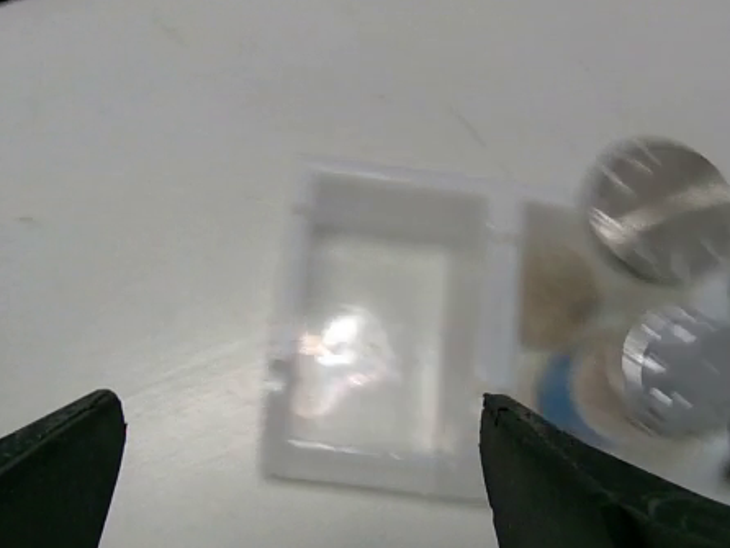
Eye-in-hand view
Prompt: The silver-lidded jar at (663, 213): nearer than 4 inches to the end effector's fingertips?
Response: No

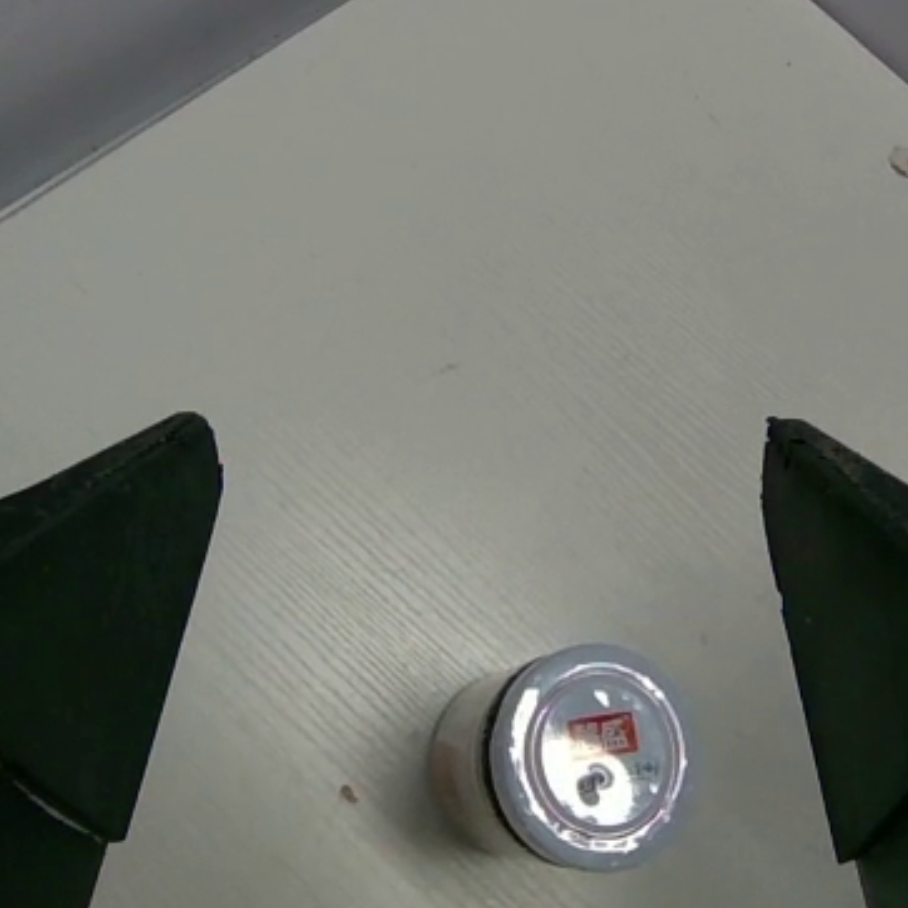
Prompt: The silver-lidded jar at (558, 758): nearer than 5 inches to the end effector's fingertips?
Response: No

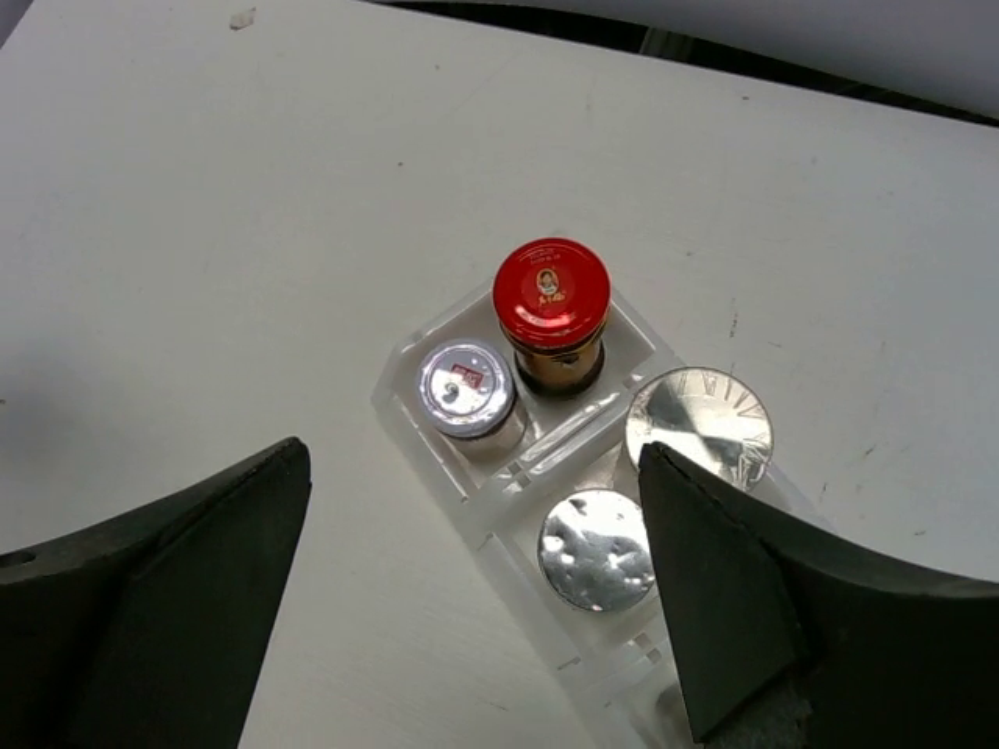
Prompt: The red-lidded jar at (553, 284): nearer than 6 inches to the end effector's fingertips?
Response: No

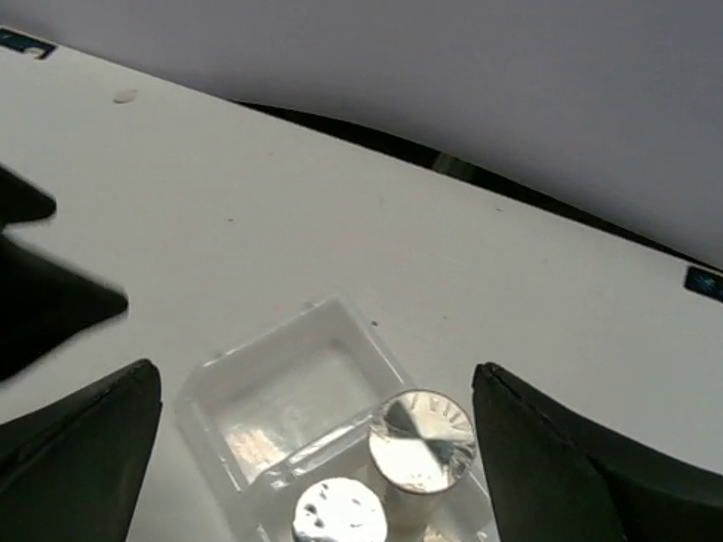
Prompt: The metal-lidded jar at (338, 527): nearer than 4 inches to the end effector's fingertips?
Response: No

